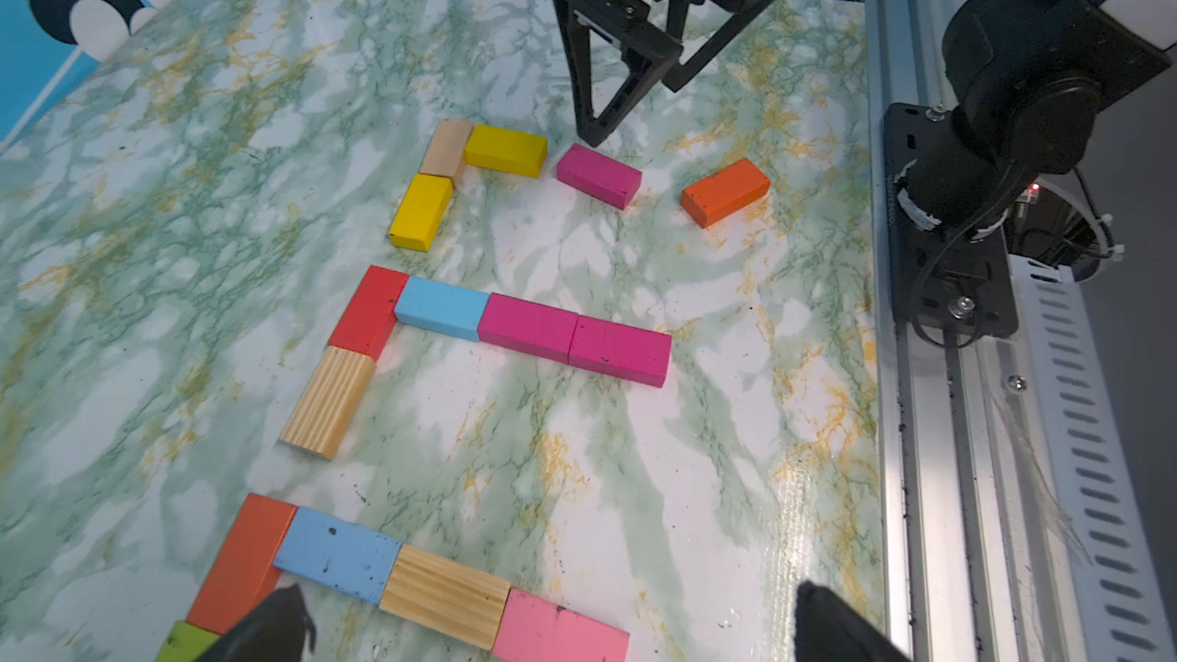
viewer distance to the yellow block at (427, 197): 382 millimetres
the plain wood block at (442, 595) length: 59 millimetres
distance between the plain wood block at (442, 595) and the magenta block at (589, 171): 283 millimetres
